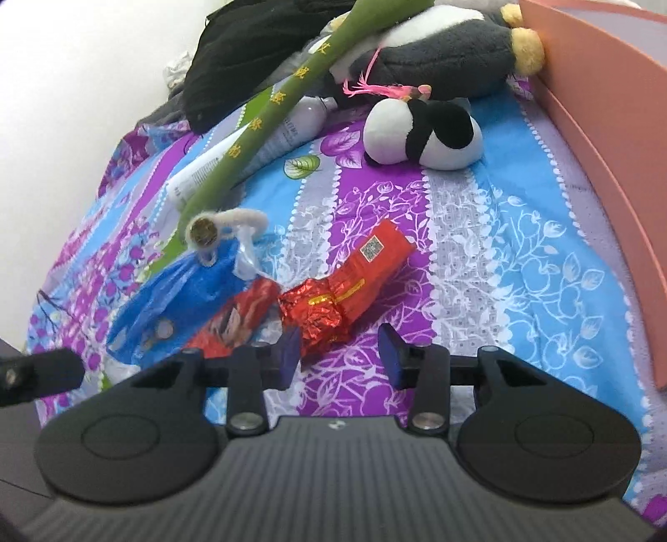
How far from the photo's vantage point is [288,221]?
0.271m

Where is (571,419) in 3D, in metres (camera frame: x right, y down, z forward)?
(0.050, 0.035, 0.045)

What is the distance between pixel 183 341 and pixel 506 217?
23.7 centimetres

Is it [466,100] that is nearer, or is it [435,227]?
[435,227]

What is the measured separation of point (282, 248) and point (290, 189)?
0.079 m

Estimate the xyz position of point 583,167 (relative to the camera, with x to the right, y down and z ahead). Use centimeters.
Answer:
(19.4, -7.1, 18.1)

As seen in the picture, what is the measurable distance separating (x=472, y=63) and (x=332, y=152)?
0.562 feet

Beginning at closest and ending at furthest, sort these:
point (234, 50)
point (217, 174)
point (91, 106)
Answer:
point (217, 174) → point (234, 50) → point (91, 106)

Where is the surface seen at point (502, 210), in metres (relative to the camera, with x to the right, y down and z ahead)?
(0.102, -0.028, 0.172)

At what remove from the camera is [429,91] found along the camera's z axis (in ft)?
0.817

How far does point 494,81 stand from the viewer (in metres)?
0.228

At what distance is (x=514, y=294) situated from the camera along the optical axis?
0.149 meters

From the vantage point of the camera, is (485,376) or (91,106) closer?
(485,376)

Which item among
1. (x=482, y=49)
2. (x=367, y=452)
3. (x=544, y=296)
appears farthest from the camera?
(x=482, y=49)

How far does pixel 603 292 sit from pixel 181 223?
0.383 m

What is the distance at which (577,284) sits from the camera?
0.409ft

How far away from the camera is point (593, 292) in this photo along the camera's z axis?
0.117 meters

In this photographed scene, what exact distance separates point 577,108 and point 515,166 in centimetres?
7.7

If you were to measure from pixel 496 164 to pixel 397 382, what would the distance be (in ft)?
0.674

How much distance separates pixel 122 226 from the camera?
0.449m

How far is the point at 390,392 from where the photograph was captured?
5.72 inches

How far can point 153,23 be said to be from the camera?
1.194 metres
